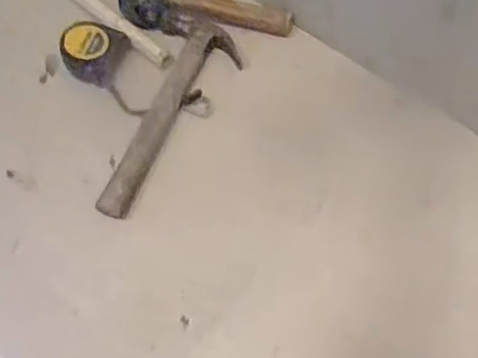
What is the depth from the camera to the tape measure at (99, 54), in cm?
76.8
